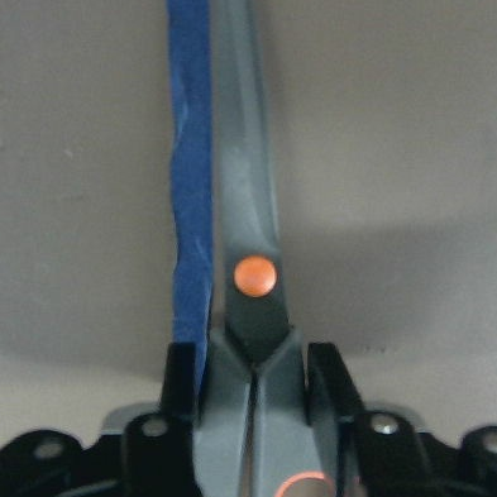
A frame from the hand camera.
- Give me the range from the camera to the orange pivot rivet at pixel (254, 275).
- 14.7 cm.
